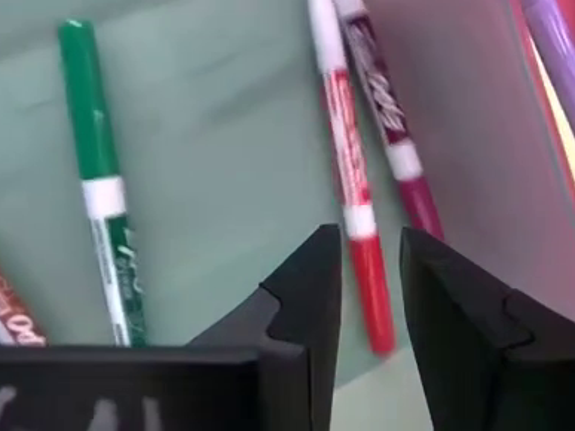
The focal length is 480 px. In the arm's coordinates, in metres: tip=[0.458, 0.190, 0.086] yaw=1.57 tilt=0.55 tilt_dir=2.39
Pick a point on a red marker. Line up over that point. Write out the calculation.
Red marker: at (346, 164)
Spot straight below the gripper: (293, 230)
Offset right in the picture ≈ 0.016 m
Offset up in the picture ≈ 0.023 m
Picture right, in the arm's axes = (cos(yaw), sin(yaw)) = (cos(1.57), sin(1.57)) = (0.001, 1.000)
Picture up, in the arm's axes = (-sin(yaw), cos(yaw)) = (-1.000, 0.001)
Move = offset right × picture right + offset up × picture up = 0.016 × (0.001, 1.000) + 0.023 × (-1.000, 0.001) = (-0.023, 0.016) m
Goal = tip + move = (0.458, 0.190) + (-0.023, 0.016) = (0.435, 0.206) m
Length of the move = √((-0.023)² + 0.016²) = 0.028 m
Lined up before the move (within 0.02 m)? 0.028 ≥ 0.02, so no
